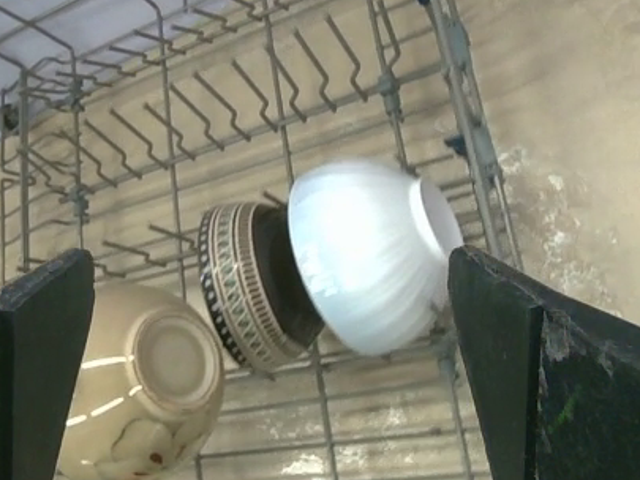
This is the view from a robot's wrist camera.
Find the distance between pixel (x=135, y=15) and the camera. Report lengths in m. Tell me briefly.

Roughly 0.560 m.

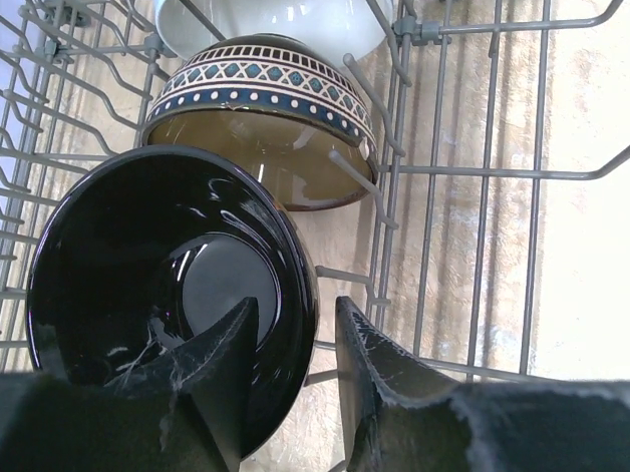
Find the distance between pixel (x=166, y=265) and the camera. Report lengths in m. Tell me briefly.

Roughly 0.170 m.

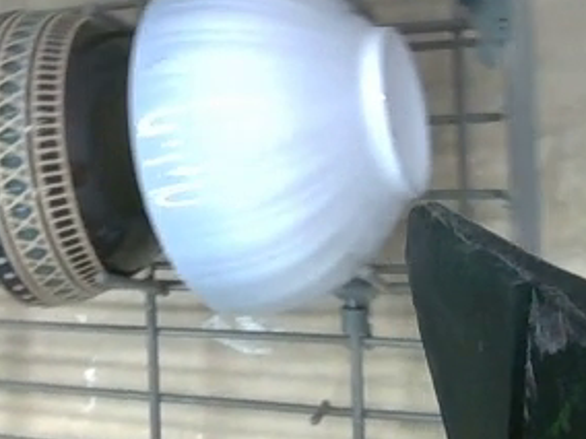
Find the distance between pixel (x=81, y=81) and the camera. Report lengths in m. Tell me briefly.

Roughly 0.254 m.

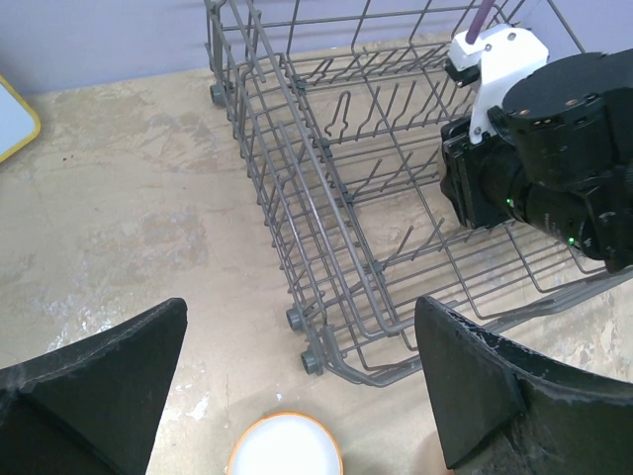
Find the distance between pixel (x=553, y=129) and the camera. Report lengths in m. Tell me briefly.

Roughly 0.201 m.

